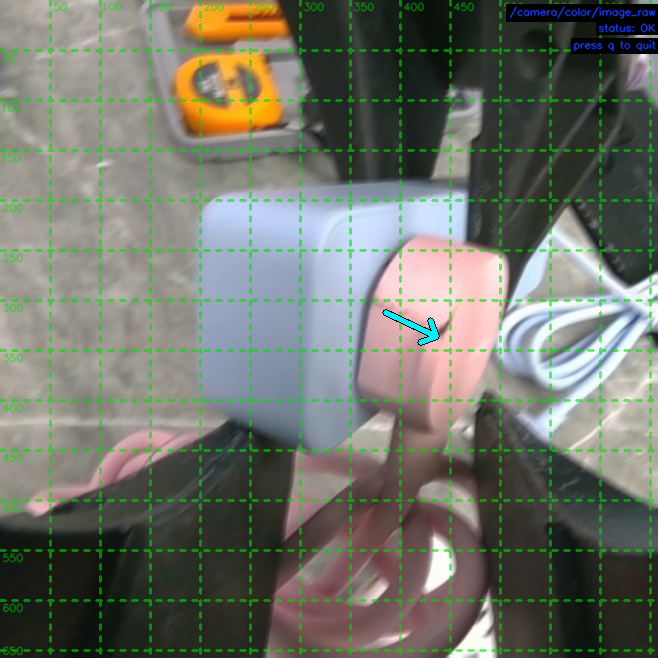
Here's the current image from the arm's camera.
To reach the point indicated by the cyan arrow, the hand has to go right.
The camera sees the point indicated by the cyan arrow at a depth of 10 cm.
